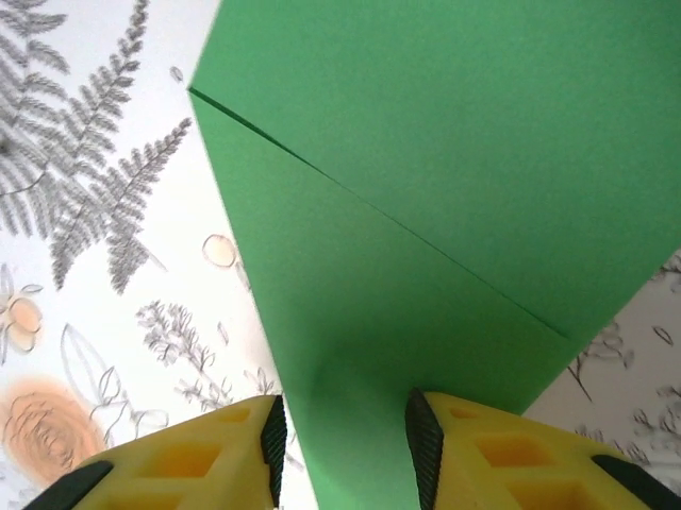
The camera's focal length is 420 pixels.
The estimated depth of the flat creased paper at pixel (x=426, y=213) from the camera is 0.085 meters.
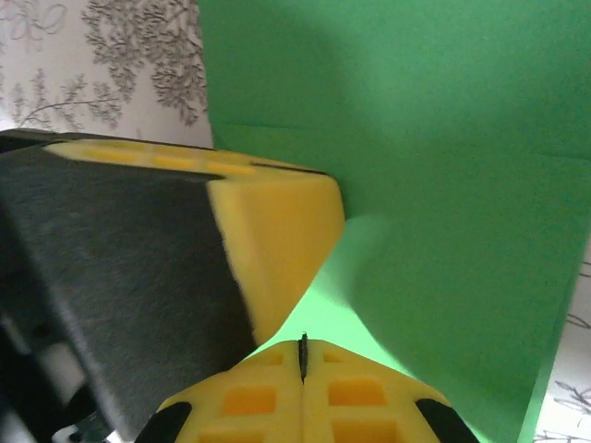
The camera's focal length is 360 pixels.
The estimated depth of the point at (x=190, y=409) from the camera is 0.061 meters.
